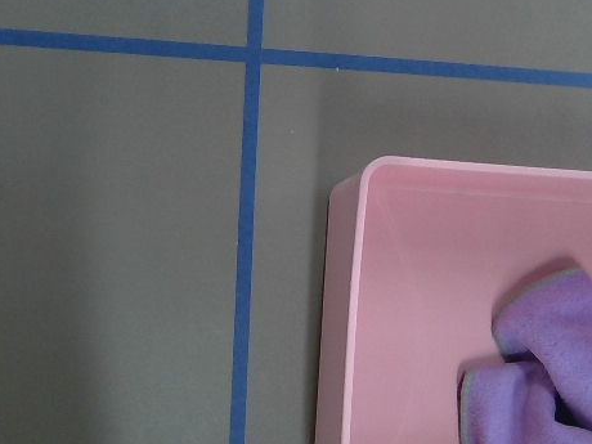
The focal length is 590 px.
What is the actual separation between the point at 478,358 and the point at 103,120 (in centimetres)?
29.9

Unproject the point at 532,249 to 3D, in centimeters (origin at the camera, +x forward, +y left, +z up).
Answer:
(42.6, -16.5, -1.9)

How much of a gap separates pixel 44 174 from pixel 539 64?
13.57 inches

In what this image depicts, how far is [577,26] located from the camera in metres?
0.429

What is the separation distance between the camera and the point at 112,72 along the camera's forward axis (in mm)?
373

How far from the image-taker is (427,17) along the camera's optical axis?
0.409 m

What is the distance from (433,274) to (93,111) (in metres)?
0.250

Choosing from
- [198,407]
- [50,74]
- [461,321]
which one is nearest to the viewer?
[50,74]

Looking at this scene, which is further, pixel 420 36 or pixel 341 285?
pixel 420 36

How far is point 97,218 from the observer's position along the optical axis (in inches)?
14.75

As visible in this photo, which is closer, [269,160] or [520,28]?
[269,160]

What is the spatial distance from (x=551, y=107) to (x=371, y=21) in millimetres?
143

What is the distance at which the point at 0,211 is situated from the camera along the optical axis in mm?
364

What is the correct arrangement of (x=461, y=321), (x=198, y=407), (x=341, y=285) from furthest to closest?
(x=461, y=321), (x=198, y=407), (x=341, y=285)

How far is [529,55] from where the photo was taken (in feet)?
1.391

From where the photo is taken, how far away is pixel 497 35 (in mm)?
419

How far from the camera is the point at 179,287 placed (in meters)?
0.386

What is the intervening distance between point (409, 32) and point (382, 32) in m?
0.019

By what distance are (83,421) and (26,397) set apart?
0.039 m

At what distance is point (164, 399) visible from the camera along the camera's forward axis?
386mm

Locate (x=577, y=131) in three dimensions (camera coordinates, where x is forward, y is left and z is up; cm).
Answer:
(43.2, -20.0, 6.4)

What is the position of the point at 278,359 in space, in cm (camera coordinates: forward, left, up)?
(39.9, 1.2, -9.2)

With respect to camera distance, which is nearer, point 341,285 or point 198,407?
point 341,285
